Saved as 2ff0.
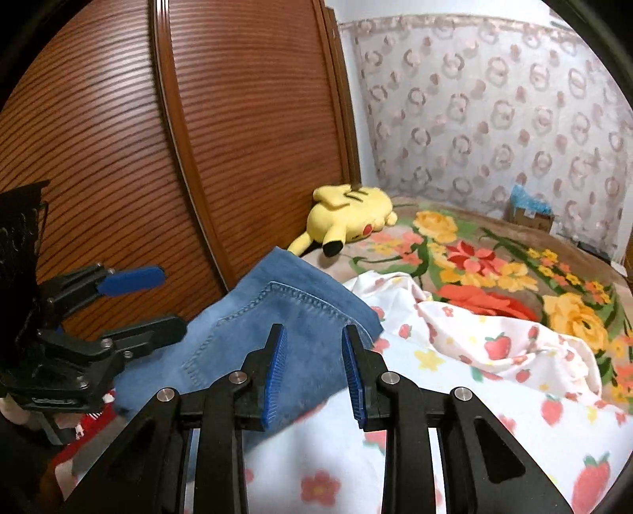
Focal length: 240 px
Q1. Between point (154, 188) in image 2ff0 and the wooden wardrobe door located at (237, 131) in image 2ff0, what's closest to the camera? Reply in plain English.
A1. Comparing point (154, 188) in image 2ff0 with the wooden wardrobe door located at (237, 131) in image 2ff0, the nearer to the camera is point (154, 188) in image 2ff0.

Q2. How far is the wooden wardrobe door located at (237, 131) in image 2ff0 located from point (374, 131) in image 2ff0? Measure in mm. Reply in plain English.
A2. The wooden wardrobe door located at (237, 131) in image 2ff0 and point (374, 131) in image 2ff0 sit about 1309mm from each other.

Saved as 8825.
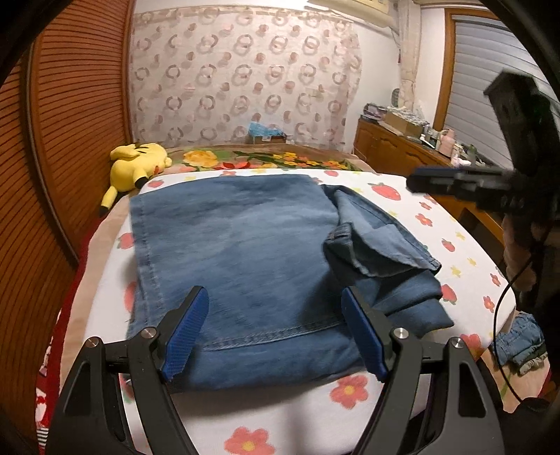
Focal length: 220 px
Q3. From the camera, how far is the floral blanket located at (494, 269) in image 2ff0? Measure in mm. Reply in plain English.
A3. Seen from the camera, the floral blanket located at (494, 269) in image 2ff0 lies at a depth of 608mm.

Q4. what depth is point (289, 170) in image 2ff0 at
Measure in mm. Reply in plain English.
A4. The z-distance from the camera to point (289, 170) in image 2ff0 is 759mm.

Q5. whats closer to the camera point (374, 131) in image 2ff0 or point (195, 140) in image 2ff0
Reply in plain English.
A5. Looking at point (374, 131) in image 2ff0 and point (195, 140) in image 2ff0, the camera sits closer to point (195, 140) in image 2ff0.

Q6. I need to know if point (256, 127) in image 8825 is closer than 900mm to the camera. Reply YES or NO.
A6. NO

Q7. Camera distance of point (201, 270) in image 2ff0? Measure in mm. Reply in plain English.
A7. By my estimate, point (201, 270) in image 2ff0 is 627mm from the camera.

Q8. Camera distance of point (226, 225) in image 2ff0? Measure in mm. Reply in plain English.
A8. The camera depth at point (226, 225) in image 2ff0 is 649mm.

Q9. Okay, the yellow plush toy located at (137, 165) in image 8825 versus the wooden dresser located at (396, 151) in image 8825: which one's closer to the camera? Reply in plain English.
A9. Of the yellow plush toy located at (137, 165) in image 8825 and the wooden dresser located at (396, 151) in image 8825, the one in front from the camera's view is the yellow plush toy.

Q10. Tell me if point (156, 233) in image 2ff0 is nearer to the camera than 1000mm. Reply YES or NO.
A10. YES

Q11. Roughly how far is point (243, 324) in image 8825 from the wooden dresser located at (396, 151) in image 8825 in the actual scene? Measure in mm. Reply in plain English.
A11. The vector from point (243, 324) in image 8825 to the wooden dresser located at (396, 151) in image 8825 has a length of 1870mm.

